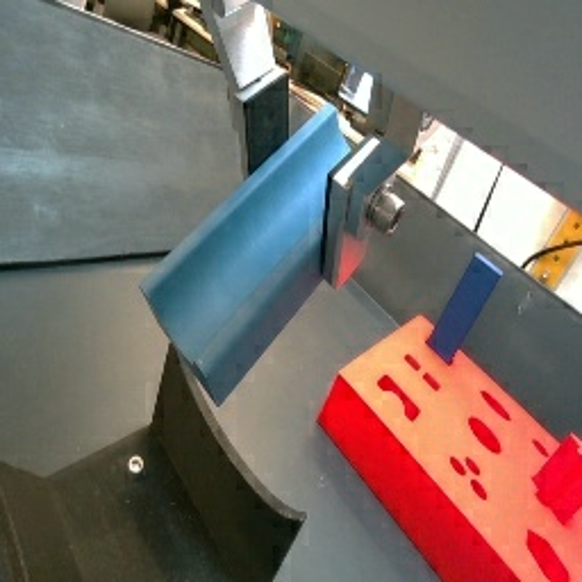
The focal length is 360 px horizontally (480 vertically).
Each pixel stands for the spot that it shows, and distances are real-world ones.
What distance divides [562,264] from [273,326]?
55.0cm

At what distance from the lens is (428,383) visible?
396 mm

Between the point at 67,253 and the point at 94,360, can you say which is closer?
the point at 94,360

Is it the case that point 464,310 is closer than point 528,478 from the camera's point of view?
No

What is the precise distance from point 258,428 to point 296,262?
212 mm

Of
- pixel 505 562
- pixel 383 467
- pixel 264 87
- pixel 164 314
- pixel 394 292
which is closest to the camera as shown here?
pixel 164 314

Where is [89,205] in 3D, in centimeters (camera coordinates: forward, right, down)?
(36.0, -19.9, -6.5)

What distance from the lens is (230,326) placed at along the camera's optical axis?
0.367 ft

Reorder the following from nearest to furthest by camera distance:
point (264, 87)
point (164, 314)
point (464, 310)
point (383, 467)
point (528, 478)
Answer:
1. point (164, 314)
2. point (264, 87)
3. point (383, 467)
4. point (528, 478)
5. point (464, 310)

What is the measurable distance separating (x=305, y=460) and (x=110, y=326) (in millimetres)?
196

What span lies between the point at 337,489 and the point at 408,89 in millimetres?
283

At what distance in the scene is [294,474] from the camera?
296 millimetres

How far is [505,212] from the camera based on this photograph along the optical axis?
57.1cm

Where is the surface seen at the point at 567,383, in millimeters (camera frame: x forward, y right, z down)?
(457, 368, 90)

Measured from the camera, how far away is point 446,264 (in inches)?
21.22

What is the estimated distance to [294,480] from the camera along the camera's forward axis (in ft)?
0.954

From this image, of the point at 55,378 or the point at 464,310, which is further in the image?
the point at 464,310

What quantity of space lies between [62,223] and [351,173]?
0.330 meters

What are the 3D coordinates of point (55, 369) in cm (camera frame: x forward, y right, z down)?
(26.6, -17.3, 4.5)

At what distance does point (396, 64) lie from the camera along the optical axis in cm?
6.7

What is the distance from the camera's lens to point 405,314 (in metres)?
0.568

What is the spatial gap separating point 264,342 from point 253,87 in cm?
6.9

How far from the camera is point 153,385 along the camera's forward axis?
11.58 inches
